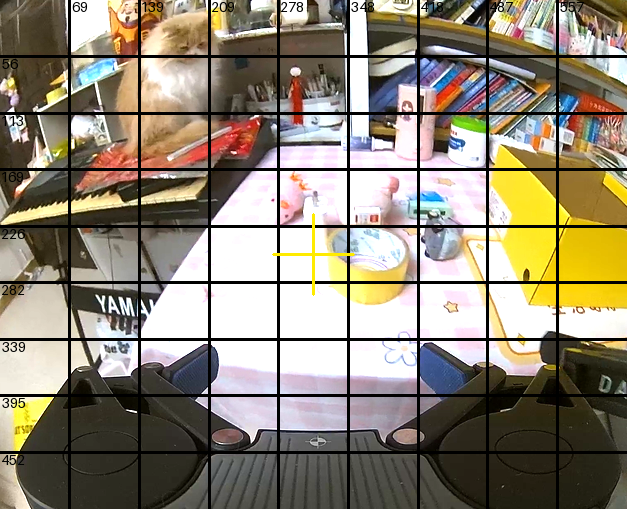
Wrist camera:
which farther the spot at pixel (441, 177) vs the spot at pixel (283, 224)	The spot at pixel (441, 177).
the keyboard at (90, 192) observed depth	60 cm.
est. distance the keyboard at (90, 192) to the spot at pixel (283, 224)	54 cm.
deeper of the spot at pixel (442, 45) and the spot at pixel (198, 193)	The spot at pixel (442, 45).
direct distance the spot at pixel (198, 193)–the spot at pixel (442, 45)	70 cm.
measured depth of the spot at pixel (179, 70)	55 cm.
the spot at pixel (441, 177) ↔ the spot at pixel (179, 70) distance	61 cm.
